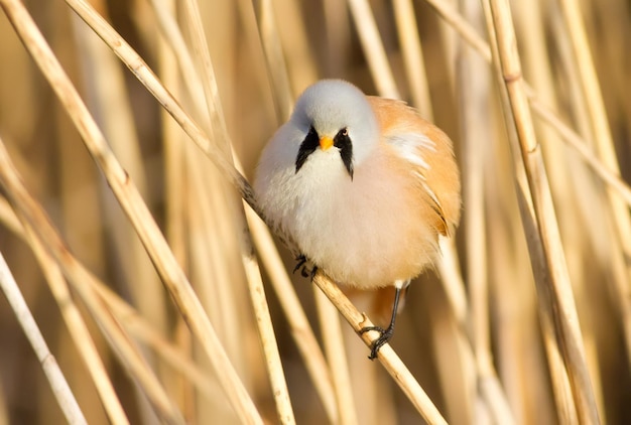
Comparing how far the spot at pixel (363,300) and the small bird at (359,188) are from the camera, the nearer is the small bird at (359,188).
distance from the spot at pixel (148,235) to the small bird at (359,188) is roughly 7.7 cm
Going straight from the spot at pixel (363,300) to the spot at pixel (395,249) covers 5.4 cm.
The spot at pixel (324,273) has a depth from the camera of 39.6 cm.
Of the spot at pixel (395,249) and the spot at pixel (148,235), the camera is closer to the spot at pixel (148,235).
